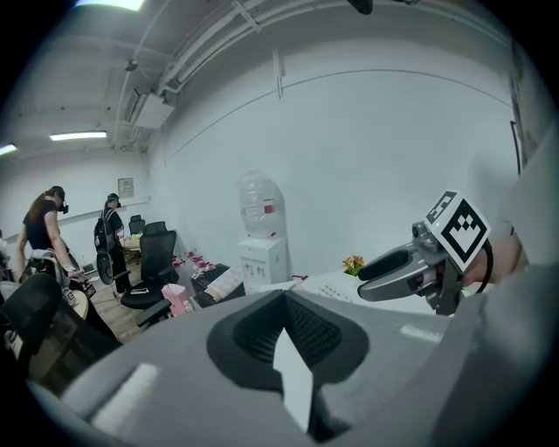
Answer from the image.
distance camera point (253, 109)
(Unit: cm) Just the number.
98.7
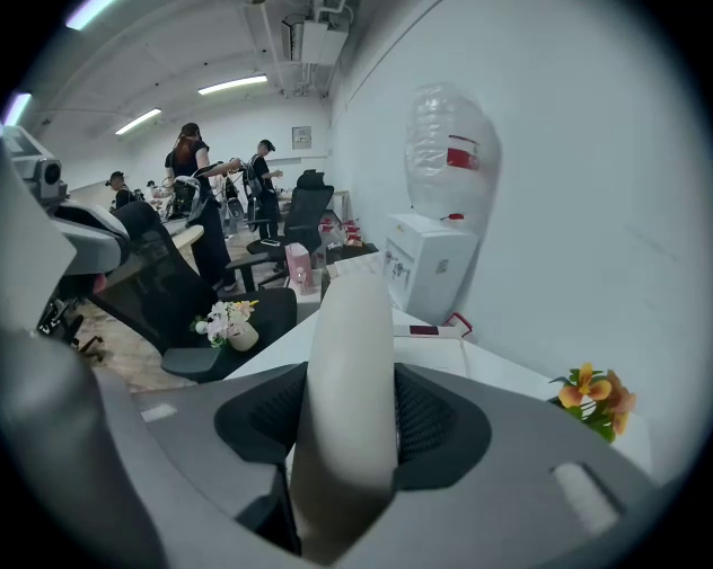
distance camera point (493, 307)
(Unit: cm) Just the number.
55.8
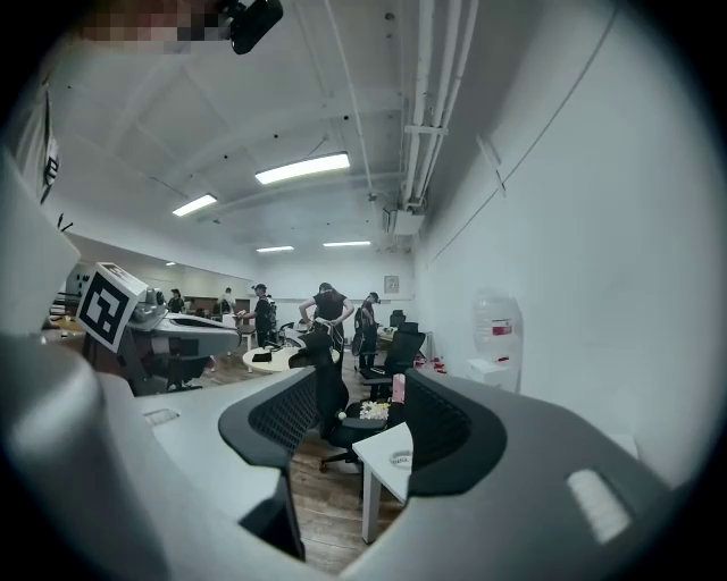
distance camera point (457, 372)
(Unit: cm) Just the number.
184.6
